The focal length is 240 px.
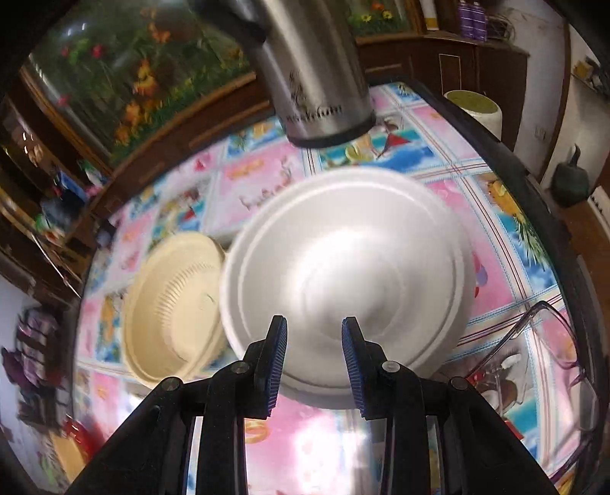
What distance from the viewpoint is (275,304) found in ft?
0.529

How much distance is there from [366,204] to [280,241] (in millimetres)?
68

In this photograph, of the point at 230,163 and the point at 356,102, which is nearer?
the point at 356,102

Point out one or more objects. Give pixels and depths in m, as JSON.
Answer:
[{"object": "beige bowl", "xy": [171, 309], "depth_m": 0.228}, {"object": "white bowl", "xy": [343, 267], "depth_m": 0.171}]

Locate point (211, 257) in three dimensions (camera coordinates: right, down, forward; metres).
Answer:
(-0.081, 0.008, 0.191)

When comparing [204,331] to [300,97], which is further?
[300,97]

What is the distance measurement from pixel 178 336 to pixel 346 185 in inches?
8.45

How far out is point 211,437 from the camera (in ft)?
0.133

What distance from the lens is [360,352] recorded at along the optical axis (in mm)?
82

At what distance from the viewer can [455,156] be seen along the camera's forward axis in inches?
7.84

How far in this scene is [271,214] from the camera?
6.52 inches

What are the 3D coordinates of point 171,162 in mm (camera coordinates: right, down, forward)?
(-313, -203, 462)

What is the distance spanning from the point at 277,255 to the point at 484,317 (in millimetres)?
157

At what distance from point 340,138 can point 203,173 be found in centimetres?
23.4

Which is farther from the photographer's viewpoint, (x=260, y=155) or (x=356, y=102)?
(x=260, y=155)

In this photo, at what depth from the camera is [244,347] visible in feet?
0.400

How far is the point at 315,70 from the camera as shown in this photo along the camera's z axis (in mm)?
194

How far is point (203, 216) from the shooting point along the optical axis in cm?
29.0
